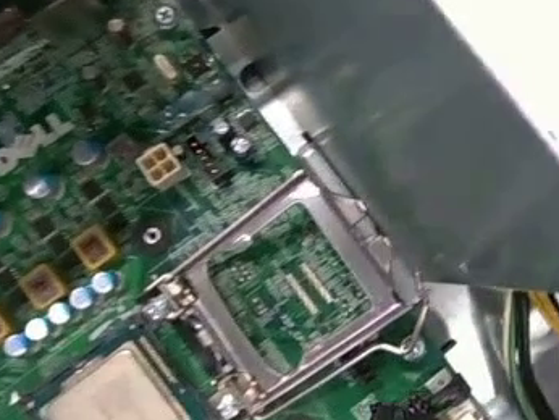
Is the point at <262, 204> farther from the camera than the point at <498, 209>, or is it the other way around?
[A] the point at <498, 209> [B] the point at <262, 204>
[B] the point at <262, 204>
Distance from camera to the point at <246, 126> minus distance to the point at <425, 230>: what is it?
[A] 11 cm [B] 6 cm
[B] 6 cm
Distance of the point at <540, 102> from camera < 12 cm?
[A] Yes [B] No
[A] Yes
